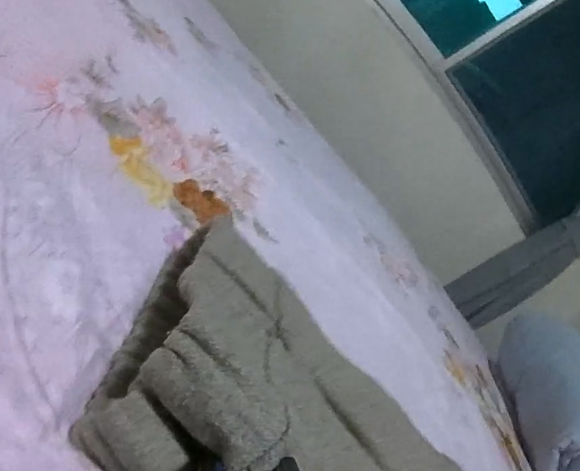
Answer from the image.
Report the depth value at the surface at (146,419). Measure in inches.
5.4

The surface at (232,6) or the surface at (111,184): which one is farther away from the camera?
surface at (232,6)

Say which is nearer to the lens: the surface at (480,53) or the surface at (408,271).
surface at (408,271)

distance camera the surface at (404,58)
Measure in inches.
67.3

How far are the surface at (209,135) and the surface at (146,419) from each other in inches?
14.5

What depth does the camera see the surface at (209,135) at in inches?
18.6

